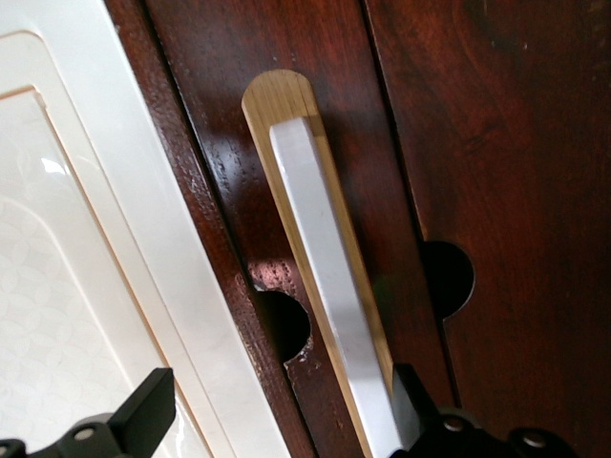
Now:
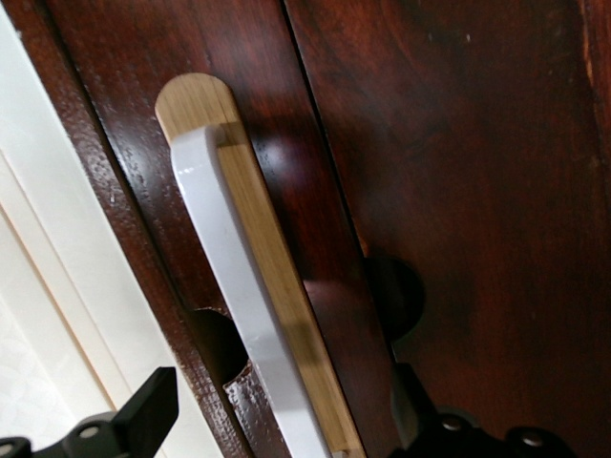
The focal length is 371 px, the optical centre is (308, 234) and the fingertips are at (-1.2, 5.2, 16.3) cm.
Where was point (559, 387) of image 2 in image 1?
[587, 360]
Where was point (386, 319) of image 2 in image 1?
[438, 298]
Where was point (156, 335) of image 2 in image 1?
[224, 315]
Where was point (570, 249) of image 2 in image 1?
[602, 235]
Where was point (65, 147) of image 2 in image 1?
[151, 137]
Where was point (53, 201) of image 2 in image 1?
[135, 187]
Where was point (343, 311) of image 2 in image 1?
[399, 291]
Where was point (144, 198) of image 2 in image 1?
[223, 185]
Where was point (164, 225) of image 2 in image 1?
[239, 211]
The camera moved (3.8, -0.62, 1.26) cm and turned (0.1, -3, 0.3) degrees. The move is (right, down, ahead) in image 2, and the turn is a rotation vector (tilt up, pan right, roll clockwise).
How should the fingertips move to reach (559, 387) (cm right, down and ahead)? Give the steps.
In image 1: (587, 360)
Lens distortion: small
With the camera's turn undone = (587, 360) rotated by (-0.1, 3, -0.3) degrees = (620, 365)
Parallax in x = 620 − 559 = 61 px
Pixels from centre = 620 − 308 = 312 px
Depth = (focal length × move right − pixels from centre × move ahead) / parallax = (371 × 3.8 − 312 × 1.26) / 61 = (1409.8 − 393.12) / 61 = 1016.68 / 61 = 16.7 cm
Right of the camera ≈ 11.4 cm
Down from the camera ≈ 7.0 cm
From the fingertips = (right, down, depth) − fingertips = (11.4, 7.0, 16.7) − (-1.2, 5.2, 16.3) = (12.6, 1.8, 0.4) cm
Between the fingers? no
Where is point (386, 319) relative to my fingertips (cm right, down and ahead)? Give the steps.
In image 1: (438, 298)
Lens distortion: small
With the camera's turn undone = (438, 298) rotated by (-0.1, 3, -0.3) degrees = (461, 299)
Parallax in x = 461 − 386 = 75 px
Pixels from centre = 461 − 308 = 153 px
Depth = (focal length × move right − pixels from centre × move ahead) / parallax = (371 × 3.8 − 153 × 1.26) / 75 = (1409.8 − 192.78) / 75 = 1217.02 / 75 = 16.2 cm
Right of the camera = (x − centre x) × depth / focal length = (386 − 308) × 16.2 / 371 = 3.4 cm
Down from the camera = (y − centre y) × depth / focal length = (319 − 234) × 16.2 / 371 = 3.7 cm
From the fingertips = (right, down, depth) − fingertips = (3.4, 3.7, 16.2) − (-1.2, 5.2, 16.3) = (4.6, -1.5, -0.1) cm
Between the fingers? maybe
